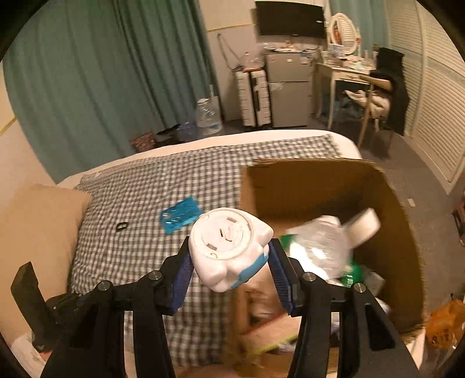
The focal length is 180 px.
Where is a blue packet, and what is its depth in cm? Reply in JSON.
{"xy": [186, 211], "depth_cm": 41.9}
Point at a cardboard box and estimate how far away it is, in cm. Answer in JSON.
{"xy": [288, 193], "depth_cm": 30.3}
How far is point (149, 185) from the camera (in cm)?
50.8
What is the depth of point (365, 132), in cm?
151.1
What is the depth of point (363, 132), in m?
1.135
